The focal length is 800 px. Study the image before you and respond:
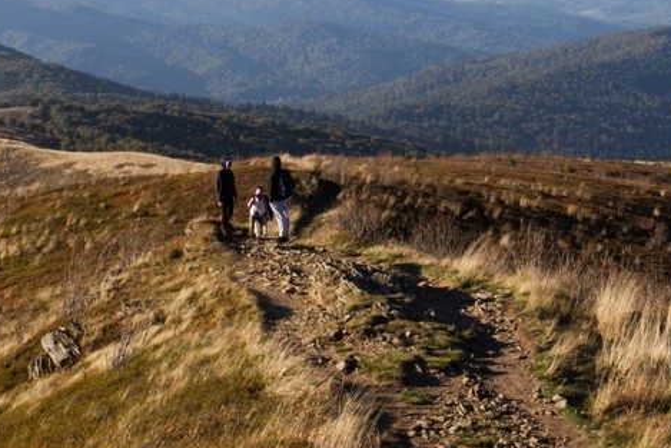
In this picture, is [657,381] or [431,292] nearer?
[657,381]

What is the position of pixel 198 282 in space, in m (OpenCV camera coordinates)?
(-2.79, 1.18, 16.25)

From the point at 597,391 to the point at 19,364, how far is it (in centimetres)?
1118

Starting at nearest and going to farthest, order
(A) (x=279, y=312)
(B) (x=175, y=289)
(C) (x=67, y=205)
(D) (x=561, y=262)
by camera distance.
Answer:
(A) (x=279, y=312) → (B) (x=175, y=289) → (D) (x=561, y=262) → (C) (x=67, y=205)

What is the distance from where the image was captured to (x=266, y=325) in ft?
42.2

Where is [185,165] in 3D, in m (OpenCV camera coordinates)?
(-8.07, -3.15, 42.51)

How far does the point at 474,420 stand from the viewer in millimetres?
9881

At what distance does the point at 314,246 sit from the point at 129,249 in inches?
265

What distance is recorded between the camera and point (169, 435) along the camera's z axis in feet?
30.7

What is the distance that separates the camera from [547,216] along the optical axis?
1048 inches

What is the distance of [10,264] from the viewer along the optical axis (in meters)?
26.9

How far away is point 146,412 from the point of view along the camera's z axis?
1059 centimetres

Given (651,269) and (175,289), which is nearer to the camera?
(175,289)

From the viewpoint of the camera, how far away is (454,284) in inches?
616

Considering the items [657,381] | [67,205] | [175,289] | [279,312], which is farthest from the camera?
[67,205]

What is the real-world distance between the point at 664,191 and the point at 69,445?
3098cm

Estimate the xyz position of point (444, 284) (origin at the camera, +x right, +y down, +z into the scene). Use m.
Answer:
(2.05, 1.13, 15.70)

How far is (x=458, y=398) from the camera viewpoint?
34.2 feet

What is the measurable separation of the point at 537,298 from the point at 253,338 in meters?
4.95

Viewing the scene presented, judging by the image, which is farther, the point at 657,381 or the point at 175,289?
the point at 175,289

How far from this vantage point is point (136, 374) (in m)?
12.7

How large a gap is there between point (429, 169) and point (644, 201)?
348 inches

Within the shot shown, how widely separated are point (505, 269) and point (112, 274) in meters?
9.58
